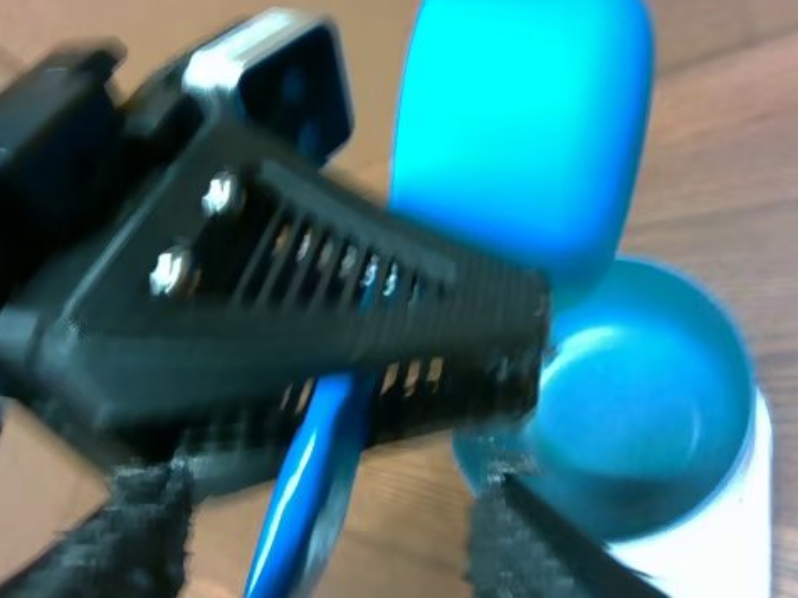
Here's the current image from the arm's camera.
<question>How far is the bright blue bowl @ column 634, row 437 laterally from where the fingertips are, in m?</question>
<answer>right: 0.178 m</answer>
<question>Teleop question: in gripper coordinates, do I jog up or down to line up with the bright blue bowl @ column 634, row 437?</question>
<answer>down</answer>
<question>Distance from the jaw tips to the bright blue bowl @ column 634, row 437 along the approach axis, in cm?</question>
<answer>around 19.4 cm</answer>
